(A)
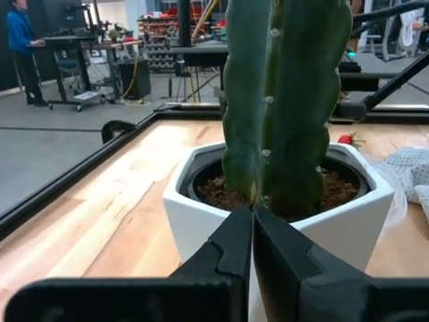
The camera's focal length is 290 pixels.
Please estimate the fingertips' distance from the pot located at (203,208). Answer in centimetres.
5 cm
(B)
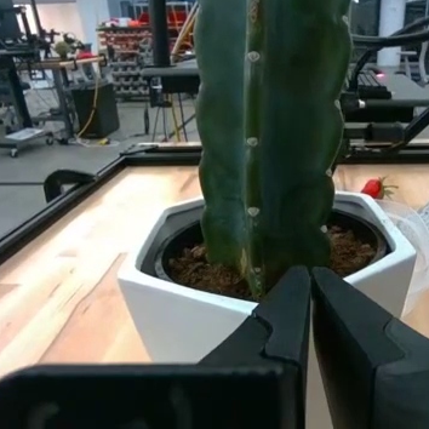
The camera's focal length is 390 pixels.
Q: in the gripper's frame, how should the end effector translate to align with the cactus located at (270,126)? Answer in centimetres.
left by 1 cm, up by 3 cm
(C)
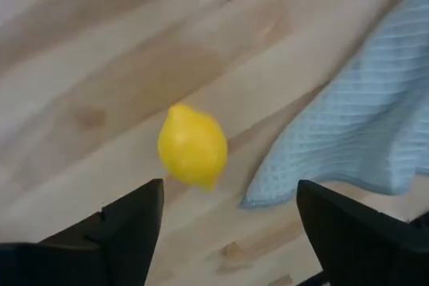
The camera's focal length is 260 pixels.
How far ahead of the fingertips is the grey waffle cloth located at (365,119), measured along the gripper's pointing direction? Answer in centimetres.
9 cm
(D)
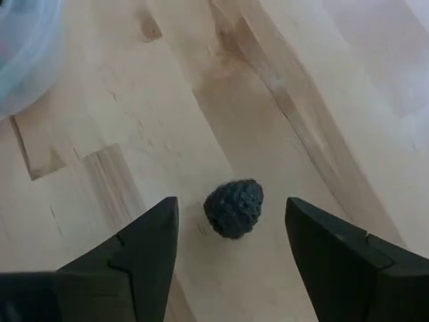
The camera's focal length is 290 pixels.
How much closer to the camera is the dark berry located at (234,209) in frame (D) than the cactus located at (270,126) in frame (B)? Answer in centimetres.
3 cm
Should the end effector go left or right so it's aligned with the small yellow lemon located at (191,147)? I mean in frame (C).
left
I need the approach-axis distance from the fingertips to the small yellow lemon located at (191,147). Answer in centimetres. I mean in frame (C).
5 cm
